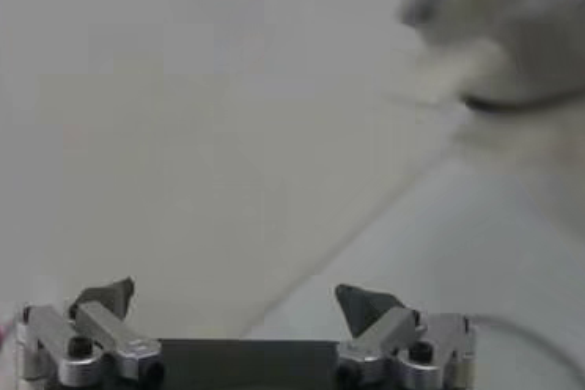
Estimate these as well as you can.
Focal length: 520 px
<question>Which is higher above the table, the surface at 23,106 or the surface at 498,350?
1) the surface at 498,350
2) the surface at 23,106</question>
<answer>2)</answer>
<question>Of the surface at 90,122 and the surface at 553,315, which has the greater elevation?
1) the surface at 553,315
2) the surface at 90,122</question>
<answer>2)</answer>
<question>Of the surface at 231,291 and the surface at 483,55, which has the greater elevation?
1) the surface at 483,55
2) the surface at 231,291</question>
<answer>1)</answer>
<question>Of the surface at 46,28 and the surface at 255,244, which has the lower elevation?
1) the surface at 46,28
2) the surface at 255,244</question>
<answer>2)</answer>
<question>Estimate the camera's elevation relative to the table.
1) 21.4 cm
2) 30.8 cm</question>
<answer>2)</answer>
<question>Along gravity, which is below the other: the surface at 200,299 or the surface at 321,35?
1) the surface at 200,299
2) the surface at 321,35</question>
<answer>1)</answer>
